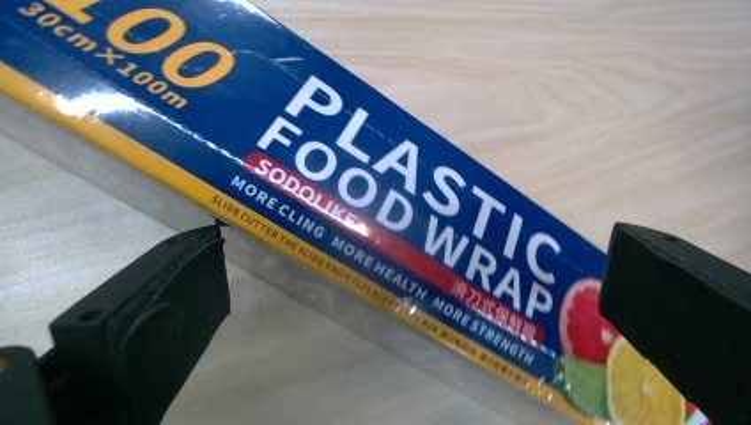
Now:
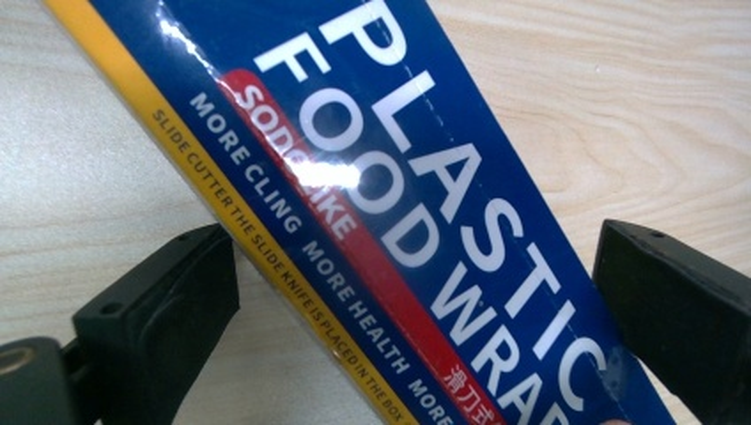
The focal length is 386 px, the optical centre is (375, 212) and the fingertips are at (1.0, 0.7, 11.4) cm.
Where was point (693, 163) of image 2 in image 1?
[633, 93]
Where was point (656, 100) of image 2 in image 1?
[591, 51]
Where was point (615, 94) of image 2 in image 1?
[559, 51]
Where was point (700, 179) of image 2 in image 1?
[642, 104]
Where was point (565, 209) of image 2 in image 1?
[546, 135]
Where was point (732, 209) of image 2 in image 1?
[675, 123]
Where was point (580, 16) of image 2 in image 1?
[517, 3]
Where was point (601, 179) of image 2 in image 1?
[566, 111]
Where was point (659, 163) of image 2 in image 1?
[606, 96]
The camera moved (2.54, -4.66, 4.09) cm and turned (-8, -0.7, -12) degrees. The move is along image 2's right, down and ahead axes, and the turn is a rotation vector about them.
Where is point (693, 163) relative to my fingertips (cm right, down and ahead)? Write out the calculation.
In image 1: (633, 93)
Lens distortion: small
Without the rotation = (633, 93) rotated by (8, 0.7, 12) degrees = (678, 91)
Disparity in y = 91 - 163 = -72 px
Pixels from centre = 91 - 212 = -121 px
Depth = (focal length · move down - pixels from centre · move ahead) / disparity = (386 · (-4.66) - (-121) · 4.09) / (-72) = (-1798.76 - (-494.89)) / (-72) = -1303.87 / (-72) = 18.1 cm
Right of the camera ≈ 15.1 cm
Down from the camera ≈ -2.3 cm
From the fingertips = (right, down, depth) - fingertips = (15.1, -2.3, 18.1) - (1.0, 0.7, 11.4) = (14.1, -3.0, 6.7) cm
If I closed now, would that point be between the fingertips? no
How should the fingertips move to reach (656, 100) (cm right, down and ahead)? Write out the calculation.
In image 1: (591, 51)
Lens distortion: small
Without the rotation = (591, 51) rotated by (8, 0.7, 12) degrees = (648, 37)
Disparity in y = 37 - 100 = -63 px
Pixels from centre = 37 - 212 = -175 px
Depth = (focal length · move down - pixels from centre · move ahead) / disparity = (386 · (-4.66) - (-175) · 4.09) / (-63) = (-1798.76 - (-715.75)) / (-63) = -1083.01 / (-63) = 17.2 cm
Right of the camera ≈ 12.7 cm
Down from the camera ≈ -5.1 cm
From the fingertips = (right, down, depth) - fingertips = (12.7, -5.1, 17.2) - (1.0, 0.7, 11.4) = (11.7, -5.8, 5.8) cm
If I closed now, would that point be between the fingertips? no
